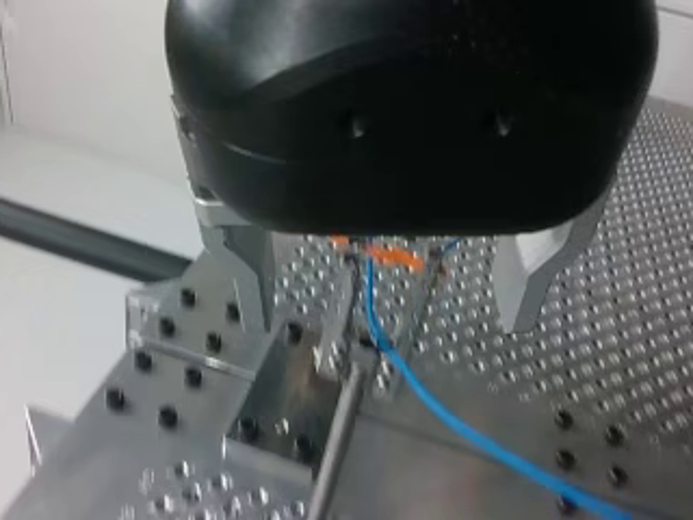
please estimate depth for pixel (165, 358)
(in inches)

In camera coordinates, pixel (165, 358) has a depth of 14.7 inches.

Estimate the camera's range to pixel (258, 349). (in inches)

Measured from the camera, pixel (258, 349) is 15.4 inches away.

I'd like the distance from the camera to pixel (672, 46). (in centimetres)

In this image, the depth of pixel (672, 46) is roughly 134.9 centimetres.

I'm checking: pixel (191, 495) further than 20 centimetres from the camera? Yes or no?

Yes.

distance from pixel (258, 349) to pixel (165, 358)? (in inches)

The distance of pixel (258, 349) from pixel (165, 358) is about 2.1 inches.

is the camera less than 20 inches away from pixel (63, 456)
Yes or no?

Yes.

